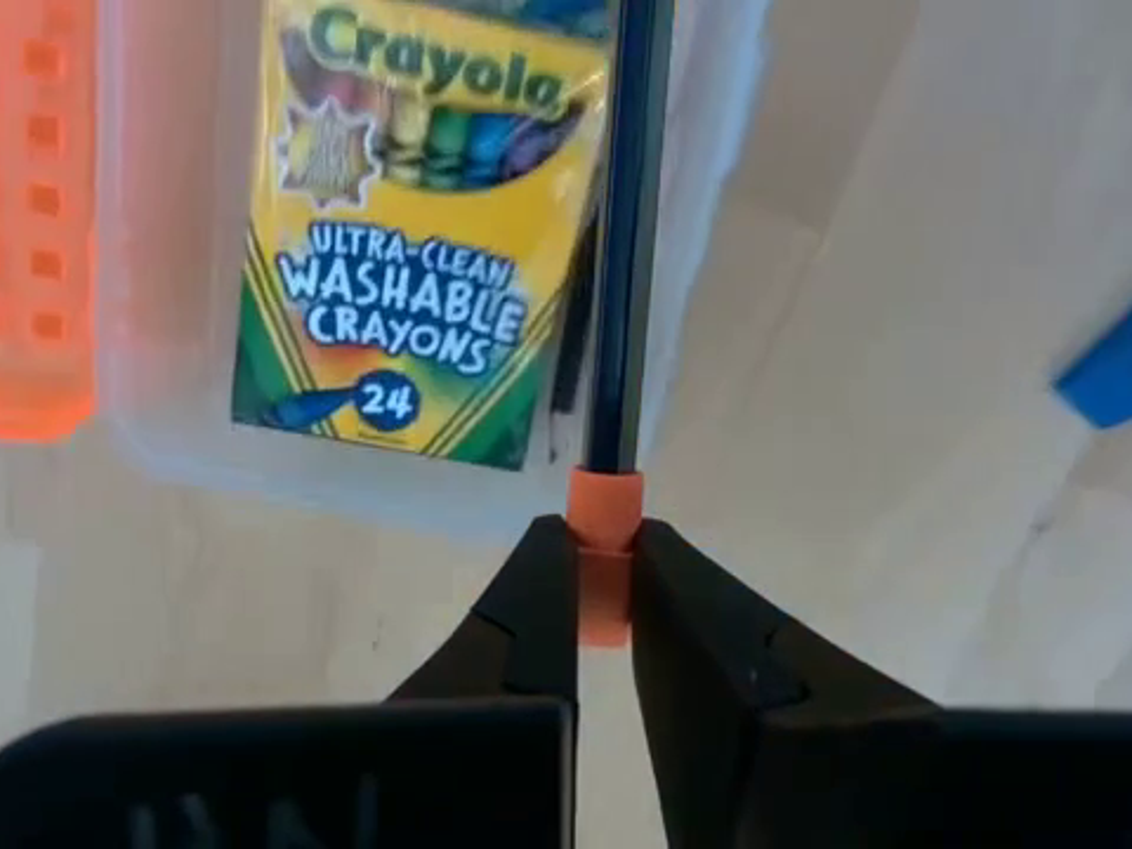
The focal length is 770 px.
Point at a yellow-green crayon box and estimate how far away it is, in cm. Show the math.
Position in the image: (430, 104)
Endpoints: (253, 200), (569, 255)
Apparent size = √((569 − 253)² + (255 − 200)²) = 321 px
True size ≈ 6.7 cm
Distance = focal length × true size ÷ apparent size = 770 × 6.7 ÷ 321 = 16.1 cm
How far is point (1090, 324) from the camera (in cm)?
20.3
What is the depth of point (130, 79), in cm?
17.8
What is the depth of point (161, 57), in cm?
17.9
